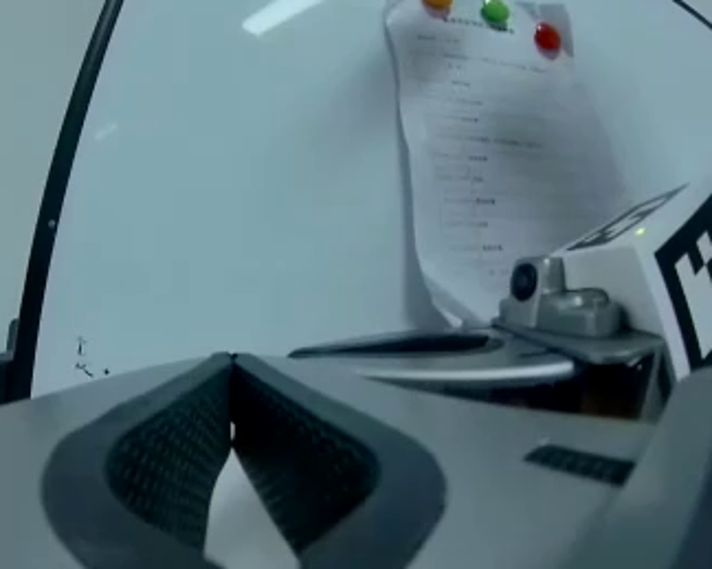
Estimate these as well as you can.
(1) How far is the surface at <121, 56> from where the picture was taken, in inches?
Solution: It's roughly 6.8in from the lens.
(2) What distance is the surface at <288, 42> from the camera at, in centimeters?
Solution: Maybe 20.9cm.
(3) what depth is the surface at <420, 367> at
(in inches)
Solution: Estimated at 5.0in.
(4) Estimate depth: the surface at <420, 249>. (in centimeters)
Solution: That's 22.1cm.
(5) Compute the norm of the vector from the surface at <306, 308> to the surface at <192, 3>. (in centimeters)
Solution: Best guess: 26.6cm.
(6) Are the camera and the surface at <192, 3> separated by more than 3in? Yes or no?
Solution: yes
